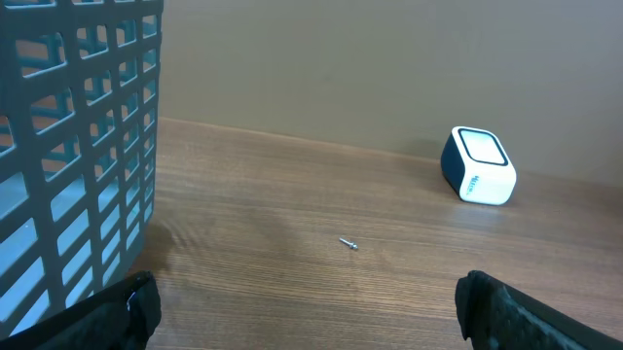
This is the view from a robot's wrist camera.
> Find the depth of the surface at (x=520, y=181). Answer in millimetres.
624 mm.
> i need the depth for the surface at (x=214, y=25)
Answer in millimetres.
527 mm.
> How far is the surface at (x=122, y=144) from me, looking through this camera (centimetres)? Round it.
21 cm.
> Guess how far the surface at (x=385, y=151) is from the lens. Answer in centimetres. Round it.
64 cm.
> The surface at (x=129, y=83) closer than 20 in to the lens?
Yes.
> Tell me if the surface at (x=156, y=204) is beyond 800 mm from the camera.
No.
